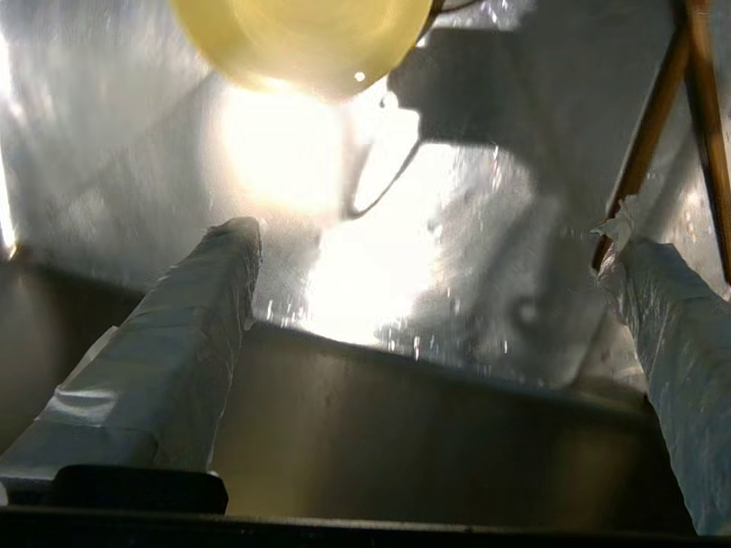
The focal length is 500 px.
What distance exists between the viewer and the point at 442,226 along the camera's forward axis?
291 millimetres

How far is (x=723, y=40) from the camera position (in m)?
0.23

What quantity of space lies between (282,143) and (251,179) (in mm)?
30

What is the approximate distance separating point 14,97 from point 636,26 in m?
0.35

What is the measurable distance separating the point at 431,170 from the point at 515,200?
51 millimetres

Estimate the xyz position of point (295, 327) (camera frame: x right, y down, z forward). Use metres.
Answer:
(-0.047, 0.036, 0.339)

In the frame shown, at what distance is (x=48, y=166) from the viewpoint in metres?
0.32

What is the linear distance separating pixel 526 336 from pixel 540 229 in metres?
0.07

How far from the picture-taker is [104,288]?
349 mm

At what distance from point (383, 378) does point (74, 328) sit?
208mm

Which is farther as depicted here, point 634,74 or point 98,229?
point 98,229

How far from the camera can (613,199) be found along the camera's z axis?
267mm

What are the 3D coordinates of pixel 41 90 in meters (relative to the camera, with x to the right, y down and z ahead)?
(-0.189, -0.108, 0.299)

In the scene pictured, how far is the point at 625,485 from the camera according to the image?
0.985 ft

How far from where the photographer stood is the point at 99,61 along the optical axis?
0.935 ft

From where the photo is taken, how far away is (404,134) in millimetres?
272

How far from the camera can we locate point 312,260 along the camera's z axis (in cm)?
31.5

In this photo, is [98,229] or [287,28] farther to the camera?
[98,229]

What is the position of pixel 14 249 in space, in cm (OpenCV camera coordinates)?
(-24.0, -1.7, 35.0)

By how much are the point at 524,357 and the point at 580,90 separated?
16.5cm
